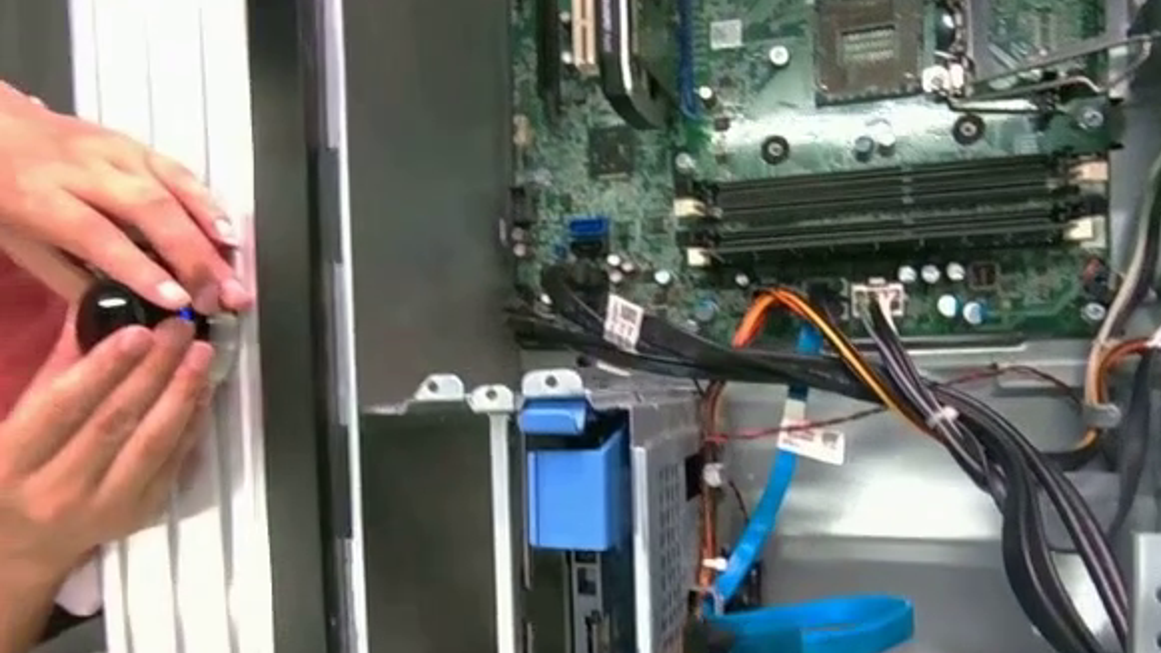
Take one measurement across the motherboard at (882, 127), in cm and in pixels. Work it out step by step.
Actual size ≈ 24.9 cm
Opposite edges: (514, 127), (1120, 127)
Size in pixels = 1120 - 514 = 606 px
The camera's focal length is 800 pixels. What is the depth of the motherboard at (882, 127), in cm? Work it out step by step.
Depth = focal length × actual size / size in pixels = 800 × 24.9 / 606 = 32.9 cm
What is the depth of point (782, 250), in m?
0.31
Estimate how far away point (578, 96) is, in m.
0.35
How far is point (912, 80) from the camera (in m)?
0.31
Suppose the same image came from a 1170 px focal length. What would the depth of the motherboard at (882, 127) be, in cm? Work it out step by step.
Depth = focal length × actual size / size in pixels = 1170 × 24.9 / 606 = 48.1 cm
